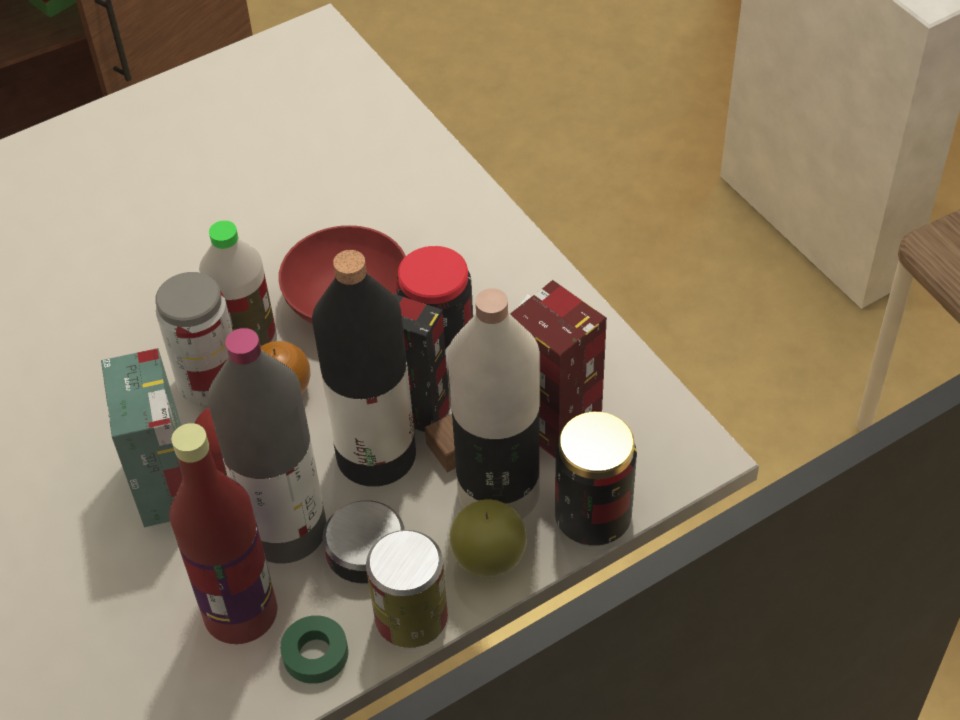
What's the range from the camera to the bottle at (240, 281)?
approximately 1.71 m
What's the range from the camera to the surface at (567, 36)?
approximately 3.44 m
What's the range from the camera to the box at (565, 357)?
approximately 1.58 m
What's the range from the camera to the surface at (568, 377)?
approximately 1.61 m
